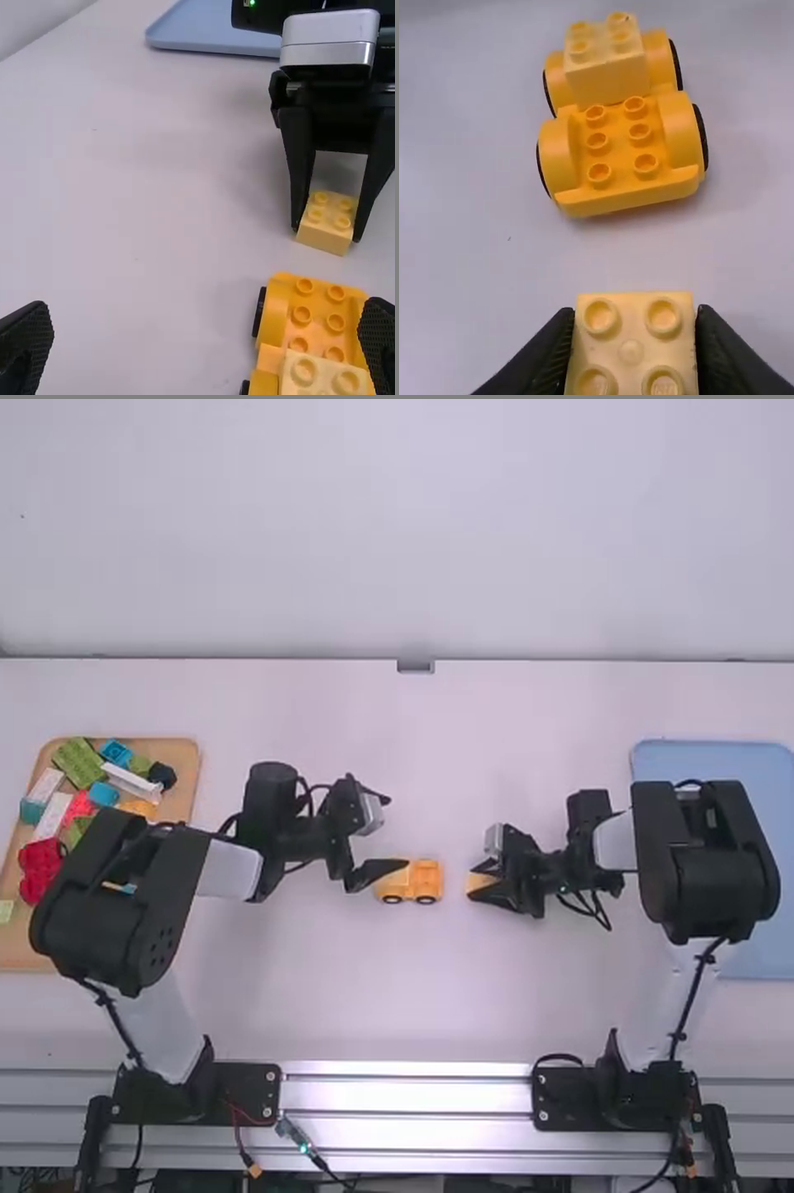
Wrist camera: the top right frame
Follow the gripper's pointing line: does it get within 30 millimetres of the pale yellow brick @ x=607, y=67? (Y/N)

N.

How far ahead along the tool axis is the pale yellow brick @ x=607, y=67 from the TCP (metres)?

0.066 metres.

